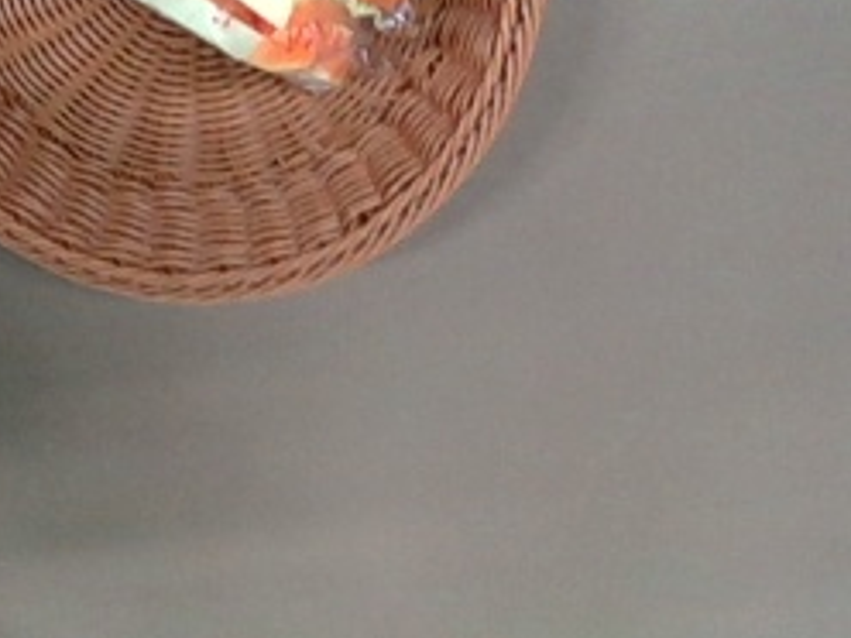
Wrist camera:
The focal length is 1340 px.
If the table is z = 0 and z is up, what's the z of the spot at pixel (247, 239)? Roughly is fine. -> 3 centimeters
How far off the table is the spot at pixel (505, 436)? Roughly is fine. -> 0 centimeters
